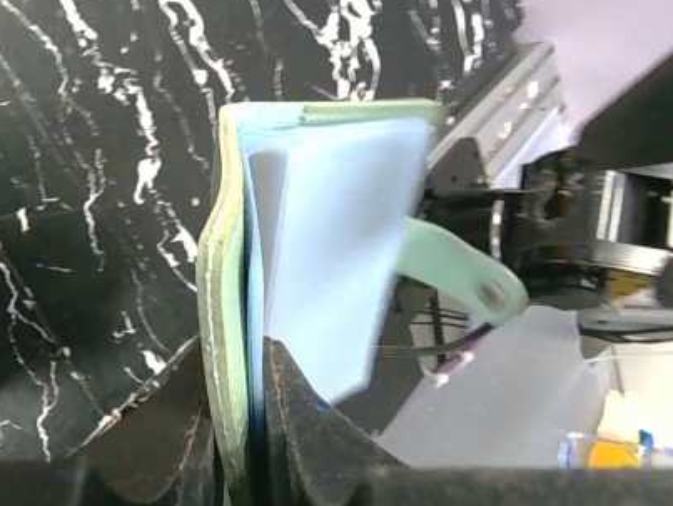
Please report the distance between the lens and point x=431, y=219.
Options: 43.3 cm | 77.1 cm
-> 43.3 cm
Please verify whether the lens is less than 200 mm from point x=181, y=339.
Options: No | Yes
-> No
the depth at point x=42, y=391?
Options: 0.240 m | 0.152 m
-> 0.240 m
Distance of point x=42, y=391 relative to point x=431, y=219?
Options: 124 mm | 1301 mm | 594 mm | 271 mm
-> 271 mm
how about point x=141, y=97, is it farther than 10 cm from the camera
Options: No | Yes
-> Yes
